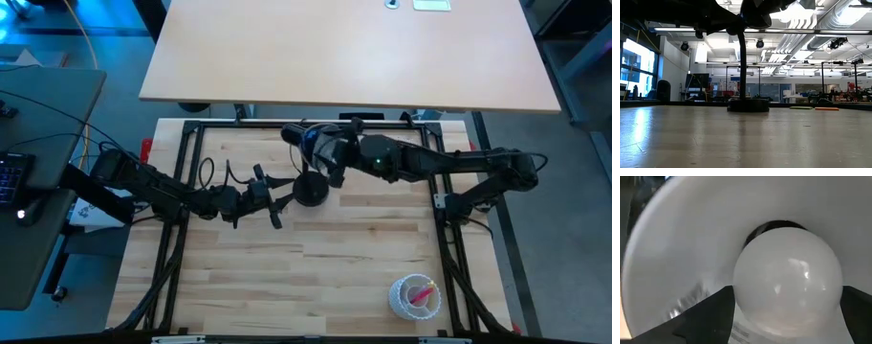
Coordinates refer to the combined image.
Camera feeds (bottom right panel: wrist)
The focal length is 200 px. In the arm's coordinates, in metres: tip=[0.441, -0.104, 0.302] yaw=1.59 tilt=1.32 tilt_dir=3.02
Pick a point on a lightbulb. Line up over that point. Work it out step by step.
Lightbulb: pixel (786, 282)
Going straight down, the gripper lands at: (789, 294)
Error right in the picture ≈ -0.010 m
Error up in the picture ≈ -0.008 m (measured parallel to the ground, though from here the point appears above the landing spot)
Picture right, in the arm's axes = (cos(yaw), sin(yaw)) = (cos(1.59), sin(1.59)) = (-0.019, 1.000)
Picture up, in the arm's axes = (-sin(yaw), cos(yaw)) = (-1.000, -0.019)
Move = error right × picture right + error up × picture up = -0.010 × (-0.019, 1.000) + (-0.008) × (-1.000, -0.019) = (0.008, -0.010) m
Goal = tip + move = (0.441, -0.104) + (0.008, -0.010) = (0.449, -0.114) m
Distance to move = √(0.008² + (-0.010)²) = 0.013 m
Lined up already (within 0.02 m)? 0.013 < 0.02, so yes
